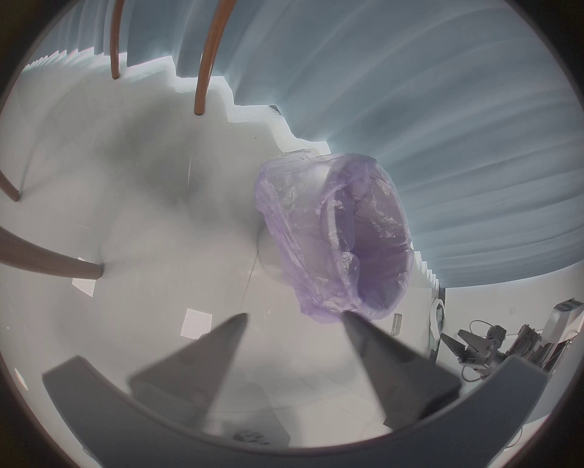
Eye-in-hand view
Q1. Distance of the spot at (246, 288) from the lens?
A: 18 cm B: 31 cm C: 55 cm D: 10 cm
A1. B: 31 cm

Q2. So how far is the spot at (428, 234) from the spot at (269, 379)?
A: 62 cm B: 92 cm
A2. B: 92 cm

Q3. Let me check the distance from the spot at (151, 264) to the spot at (238, 108).
A: 47 cm B: 80 cm
A3. A: 47 cm

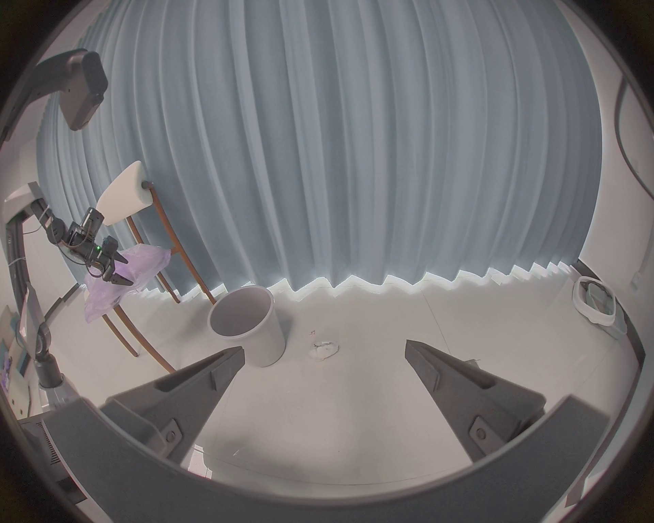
Q4. Distance of the spot at (288, 378) from the lens?
A: 24 cm B: 35 cm C: 51 cm D: 16 cm
A4. C: 51 cm

Q5. So how far is the spot at (382, 308) from the spot at (290, 174)?
A: 67 cm B: 130 cm
A5. A: 67 cm

Q6. Let me check the distance from the spot at (356, 306) to the spot at (196, 226).
A: 82 cm B: 43 cm
A6. A: 82 cm

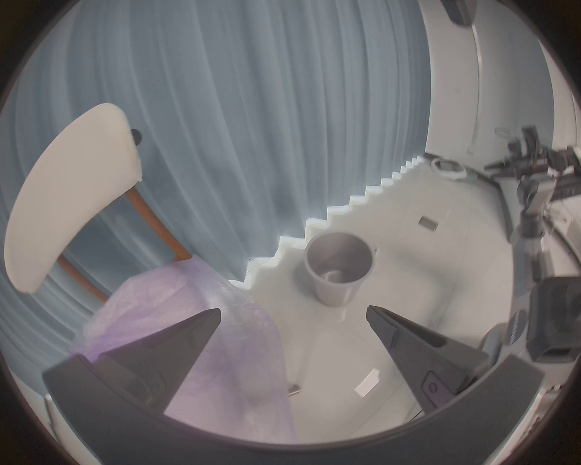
Q7. Distance of the spot at (429, 241) from the lens?
A: 38 cm B: 67 cm C: 121 cm D: 21 cm
A7. B: 67 cm

Q8. So how far is the spot at (172, 146) from the spot at (429, 241)?
A: 61 cm B: 429 cm C: 224 cm D: 117 cm
A8. D: 117 cm

Q9. Let me check the distance from the spot at (256, 220) to the spot at (239, 97).
A: 169 cm B: 87 cm C: 45 cm D: 329 cm
A9. C: 45 cm

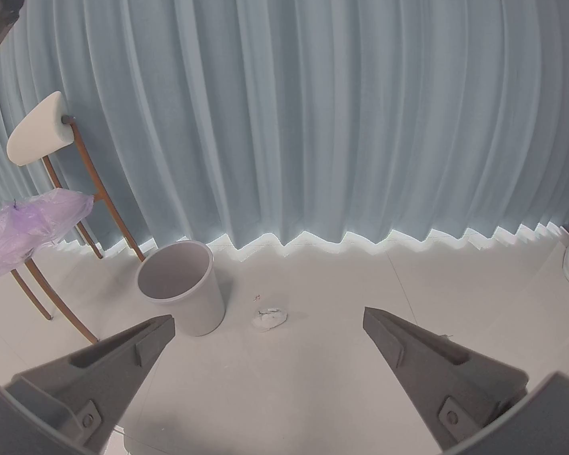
Q10. Distance of the spot at (414, 282) from the lens?
A: 44 cm B: 28 cm C: 69 cm
A10. C: 69 cm

Q11. So how far is the spot at (386, 248) from the spot at (276, 406)?
A: 263 cm B: 506 cm C: 137 cm D: 71 cm
A11. D: 71 cm

Q12. Let me check the distance from the spot at (414, 282) to the spot at (374, 142).
A: 26 cm B: 52 cm C: 6 cm D: 13 cm
A12. B: 52 cm

